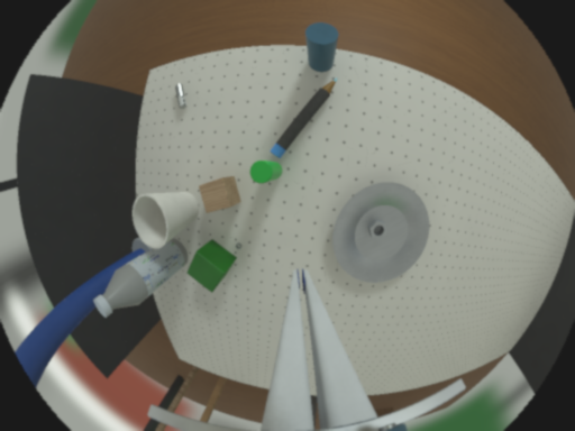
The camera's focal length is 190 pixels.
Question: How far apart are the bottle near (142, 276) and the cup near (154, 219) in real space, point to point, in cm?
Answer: Around 10 cm

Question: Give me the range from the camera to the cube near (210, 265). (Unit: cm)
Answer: Around 27 cm

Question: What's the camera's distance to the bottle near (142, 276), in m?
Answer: Around 0.22 m

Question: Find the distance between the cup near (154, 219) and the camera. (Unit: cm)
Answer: Around 26 cm

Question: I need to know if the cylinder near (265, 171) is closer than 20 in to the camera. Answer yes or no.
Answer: Yes

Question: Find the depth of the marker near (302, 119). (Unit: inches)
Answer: Around 9 in

